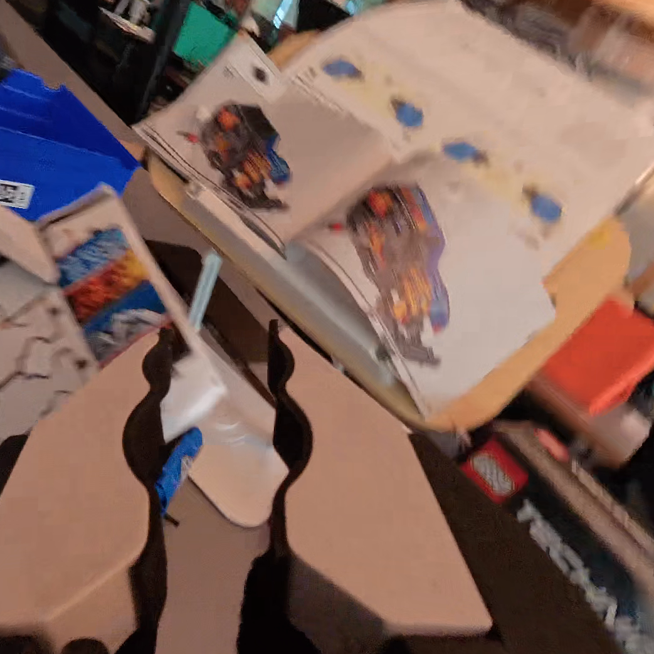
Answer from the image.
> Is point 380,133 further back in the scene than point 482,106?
no
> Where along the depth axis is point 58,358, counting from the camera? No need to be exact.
around 17 centimetres
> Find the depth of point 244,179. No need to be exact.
around 40 centimetres
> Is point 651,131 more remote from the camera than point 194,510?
yes
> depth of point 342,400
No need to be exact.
around 10 centimetres
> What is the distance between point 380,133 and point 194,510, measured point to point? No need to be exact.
around 32 centimetres
